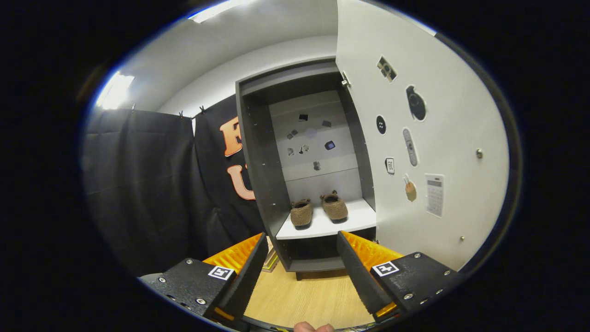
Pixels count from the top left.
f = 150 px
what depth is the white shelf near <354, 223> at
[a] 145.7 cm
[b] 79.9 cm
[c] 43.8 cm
c

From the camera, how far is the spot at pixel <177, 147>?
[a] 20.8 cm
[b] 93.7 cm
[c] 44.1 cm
b

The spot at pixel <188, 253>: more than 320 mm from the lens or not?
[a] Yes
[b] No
a

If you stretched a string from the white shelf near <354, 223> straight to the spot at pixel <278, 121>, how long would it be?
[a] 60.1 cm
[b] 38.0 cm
a

